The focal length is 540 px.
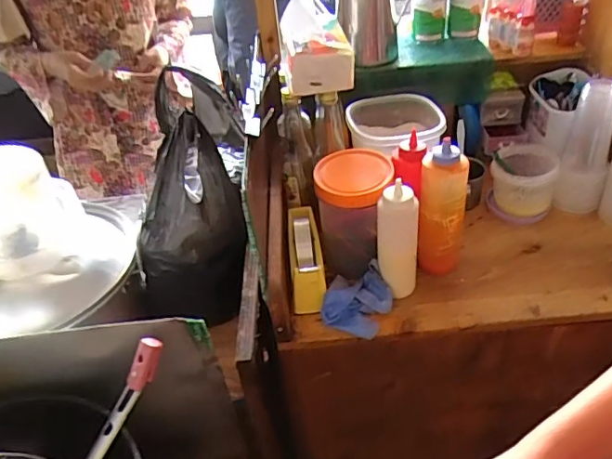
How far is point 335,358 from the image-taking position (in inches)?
33.35

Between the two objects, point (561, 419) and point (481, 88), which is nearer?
point (561, 419)

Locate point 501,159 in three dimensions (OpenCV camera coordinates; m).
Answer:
(0.372, -0.134, 1.008)

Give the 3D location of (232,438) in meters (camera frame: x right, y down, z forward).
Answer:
(-0.108, 0.308, 0.801)

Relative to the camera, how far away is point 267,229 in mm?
1009

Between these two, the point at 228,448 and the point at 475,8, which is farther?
the point at 475,8

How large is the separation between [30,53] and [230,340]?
2.701 ft

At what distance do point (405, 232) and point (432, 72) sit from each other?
42.4 centimetres

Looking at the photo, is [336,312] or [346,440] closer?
[336,312]

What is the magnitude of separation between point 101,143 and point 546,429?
125.0cm

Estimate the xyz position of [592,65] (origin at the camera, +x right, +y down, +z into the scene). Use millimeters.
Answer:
(576, -329, 1053)

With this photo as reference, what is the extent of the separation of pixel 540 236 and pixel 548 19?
46.6 centimetres

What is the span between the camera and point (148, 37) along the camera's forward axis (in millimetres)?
1362

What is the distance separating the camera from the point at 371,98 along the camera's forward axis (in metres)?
1.022

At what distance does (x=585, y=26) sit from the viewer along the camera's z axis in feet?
3.473

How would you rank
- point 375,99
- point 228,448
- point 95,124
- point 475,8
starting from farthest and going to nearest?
point 95,124 > point 475,8 > point 375,99 > point 228,448

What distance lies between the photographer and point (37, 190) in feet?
2.554

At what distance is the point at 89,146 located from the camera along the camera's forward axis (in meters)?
1.398

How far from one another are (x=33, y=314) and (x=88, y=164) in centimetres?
73.7

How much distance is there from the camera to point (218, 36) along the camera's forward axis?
2.479 meters

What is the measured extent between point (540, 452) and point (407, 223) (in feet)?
1.340

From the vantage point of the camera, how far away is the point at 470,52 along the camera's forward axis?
1107 mm

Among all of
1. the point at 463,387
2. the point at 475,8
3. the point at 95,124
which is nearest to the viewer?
the point at 463,387
